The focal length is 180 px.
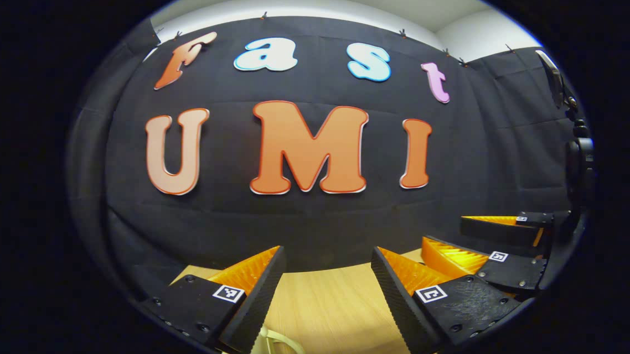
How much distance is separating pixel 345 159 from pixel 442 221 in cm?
63.2

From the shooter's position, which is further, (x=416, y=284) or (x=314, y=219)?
(x=314, y=219)

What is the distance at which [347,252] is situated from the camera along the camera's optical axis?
64.8cm

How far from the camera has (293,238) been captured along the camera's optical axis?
59.4cm

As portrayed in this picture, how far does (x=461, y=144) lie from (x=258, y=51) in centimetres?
103.1

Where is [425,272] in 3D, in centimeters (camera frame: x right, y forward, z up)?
(6.6, 7.9, -6.9)

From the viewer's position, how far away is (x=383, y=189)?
651mm

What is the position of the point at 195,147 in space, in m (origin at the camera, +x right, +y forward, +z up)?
(-0.402, 0.489, 0.106)

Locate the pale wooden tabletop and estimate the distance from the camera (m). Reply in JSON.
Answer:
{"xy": [329, 302], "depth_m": 0.421}

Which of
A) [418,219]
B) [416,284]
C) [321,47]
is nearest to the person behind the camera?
[416,284]

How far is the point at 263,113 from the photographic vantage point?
0.512m

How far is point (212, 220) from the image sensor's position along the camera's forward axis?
0.537 m

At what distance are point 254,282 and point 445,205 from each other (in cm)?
91.0

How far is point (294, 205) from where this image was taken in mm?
582

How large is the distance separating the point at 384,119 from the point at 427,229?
0.612 m

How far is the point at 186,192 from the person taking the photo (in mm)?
496

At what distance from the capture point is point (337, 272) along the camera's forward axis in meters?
0.608

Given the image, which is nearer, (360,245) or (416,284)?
(416,284)
